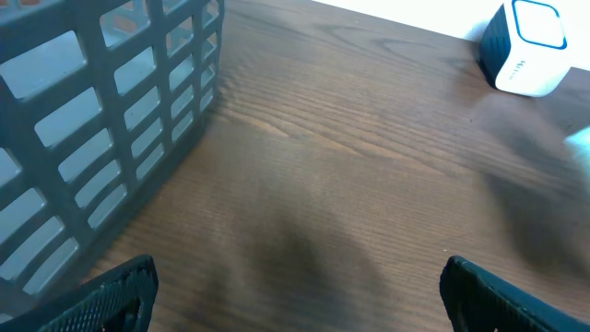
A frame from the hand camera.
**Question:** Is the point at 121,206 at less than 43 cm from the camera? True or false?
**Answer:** True.

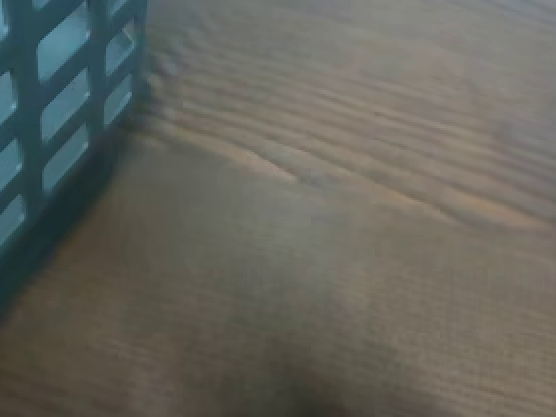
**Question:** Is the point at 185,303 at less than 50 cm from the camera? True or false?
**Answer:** True.

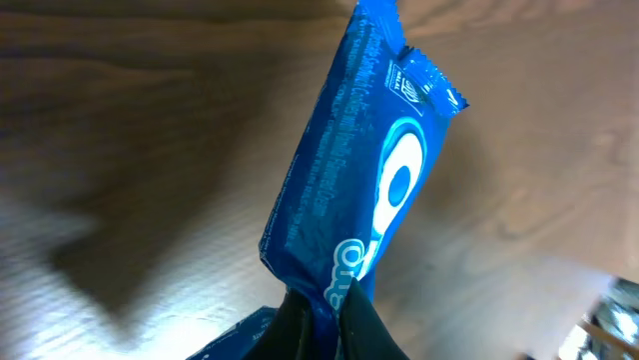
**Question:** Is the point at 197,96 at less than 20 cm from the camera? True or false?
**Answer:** True.

